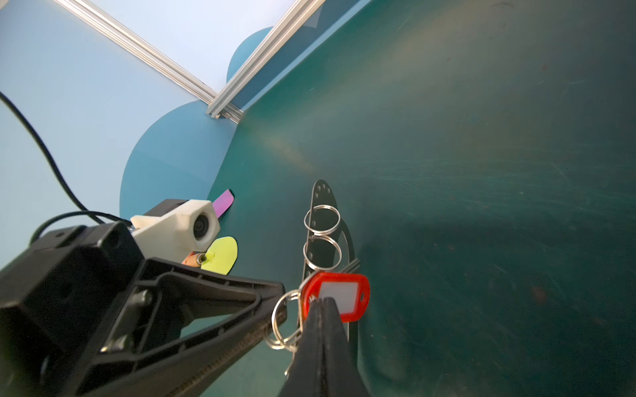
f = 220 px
Is the camera more than 300mm away from the point at (140, 142)? Yes or no?
Yes.
Let me know the depth of the point at (284, 36).
447mm.
What's the camera's distance to the point at (353, 240)?
208mm.
Say the depth of the point at (145, 344).
92mm.
Work out how far the point at (140, 142) is from the point at (446, 312).
732mm.
Determine whether the point at (572, 263) or the point at (446, 312) is closer to the camera.
The point at (572, 263).
